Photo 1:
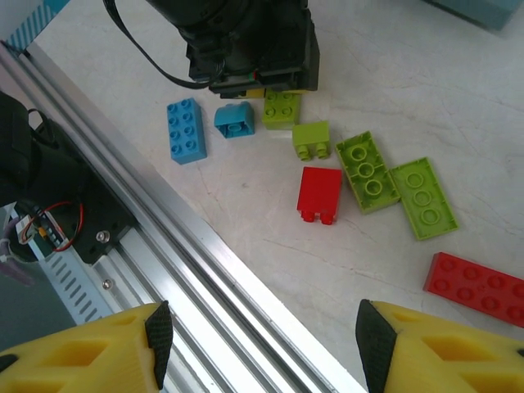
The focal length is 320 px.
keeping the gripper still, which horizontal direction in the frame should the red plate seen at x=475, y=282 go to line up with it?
Left.
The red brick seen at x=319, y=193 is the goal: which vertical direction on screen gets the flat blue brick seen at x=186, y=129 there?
Down.
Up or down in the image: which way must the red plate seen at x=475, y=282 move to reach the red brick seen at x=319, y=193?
Up.
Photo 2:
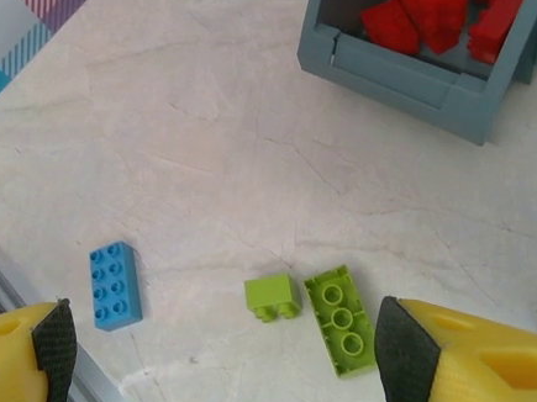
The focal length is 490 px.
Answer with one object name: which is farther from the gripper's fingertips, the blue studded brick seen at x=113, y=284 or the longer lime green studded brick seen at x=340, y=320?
The blue studded brick.
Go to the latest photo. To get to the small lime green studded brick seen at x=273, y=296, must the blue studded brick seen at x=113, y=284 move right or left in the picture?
Right.
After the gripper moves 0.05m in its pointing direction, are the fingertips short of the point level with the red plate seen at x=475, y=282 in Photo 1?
Yes.
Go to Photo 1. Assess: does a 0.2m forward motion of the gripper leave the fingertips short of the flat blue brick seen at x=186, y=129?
Yes.
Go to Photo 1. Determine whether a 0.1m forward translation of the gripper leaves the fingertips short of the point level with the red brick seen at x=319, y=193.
Yes.
